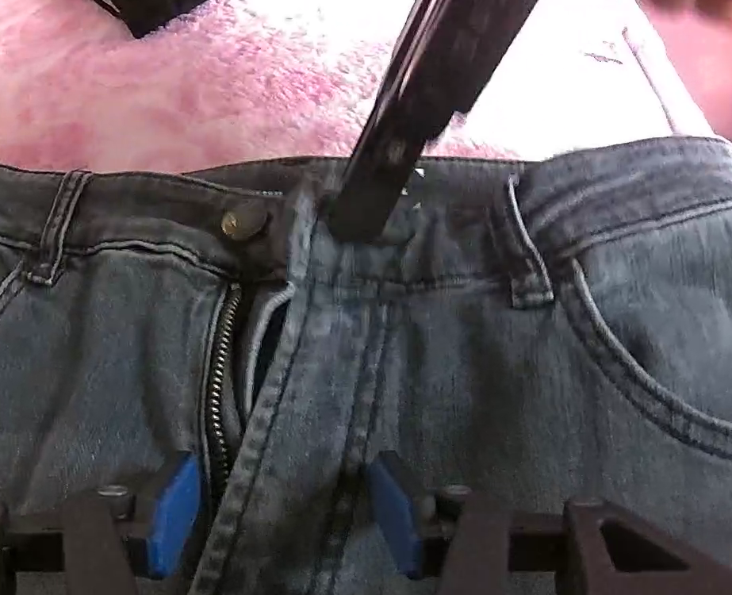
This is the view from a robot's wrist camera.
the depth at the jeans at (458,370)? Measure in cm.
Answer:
15.7 cm
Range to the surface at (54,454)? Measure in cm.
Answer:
14.7 cm
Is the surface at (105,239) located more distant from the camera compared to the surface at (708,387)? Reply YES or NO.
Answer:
YES
